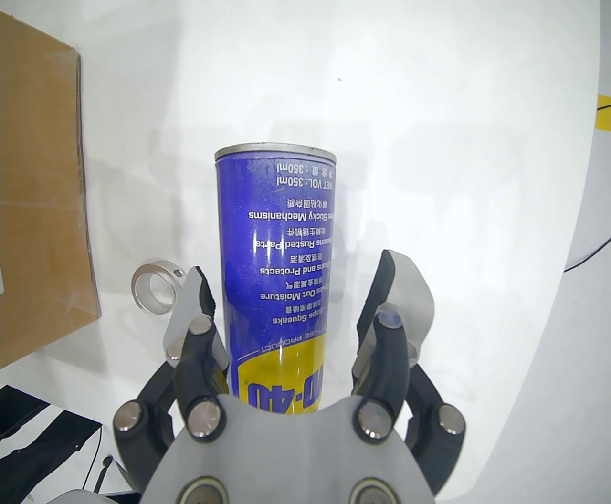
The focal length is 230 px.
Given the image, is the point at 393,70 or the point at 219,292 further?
the point at 219,292

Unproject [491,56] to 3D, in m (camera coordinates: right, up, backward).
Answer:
(0.116, 0.119, -0.130)

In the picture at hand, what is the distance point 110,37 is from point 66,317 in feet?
0.76

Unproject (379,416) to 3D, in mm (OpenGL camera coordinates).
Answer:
(19, -42, -57)

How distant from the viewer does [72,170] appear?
0.18 metres

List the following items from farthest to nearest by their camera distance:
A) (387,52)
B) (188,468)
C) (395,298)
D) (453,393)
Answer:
1. (453,393)
2. (387,52)
3. (395,298)
4. (188,468)

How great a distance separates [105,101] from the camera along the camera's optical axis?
0.571 ft

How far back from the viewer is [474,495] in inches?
7.95

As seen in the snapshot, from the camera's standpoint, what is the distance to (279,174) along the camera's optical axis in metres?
0.10

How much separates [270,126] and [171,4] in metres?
0.12

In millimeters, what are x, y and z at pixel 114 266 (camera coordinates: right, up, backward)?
(-171, -16, -206)

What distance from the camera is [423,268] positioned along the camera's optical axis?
16.5cm

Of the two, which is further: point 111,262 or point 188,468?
point 111,262

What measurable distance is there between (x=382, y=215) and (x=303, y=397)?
0.404ft

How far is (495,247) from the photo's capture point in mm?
154

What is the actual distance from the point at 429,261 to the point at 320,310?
93 mm

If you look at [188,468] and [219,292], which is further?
[219,292]

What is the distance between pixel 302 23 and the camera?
142mm

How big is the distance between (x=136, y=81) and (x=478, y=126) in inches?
9.64

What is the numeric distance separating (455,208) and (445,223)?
11 mm

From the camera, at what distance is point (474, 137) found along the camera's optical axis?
14.2 cm

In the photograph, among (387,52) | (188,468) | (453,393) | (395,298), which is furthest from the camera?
(453,393)

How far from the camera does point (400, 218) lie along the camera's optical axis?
0.526ft
